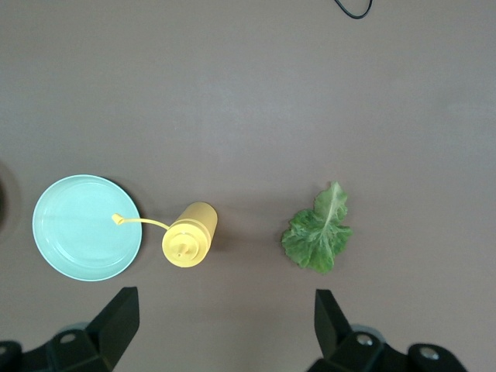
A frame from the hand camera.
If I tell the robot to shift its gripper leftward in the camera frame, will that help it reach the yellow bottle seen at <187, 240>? yes
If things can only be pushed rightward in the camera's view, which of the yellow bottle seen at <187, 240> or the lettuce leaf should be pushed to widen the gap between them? the lettuce leaf
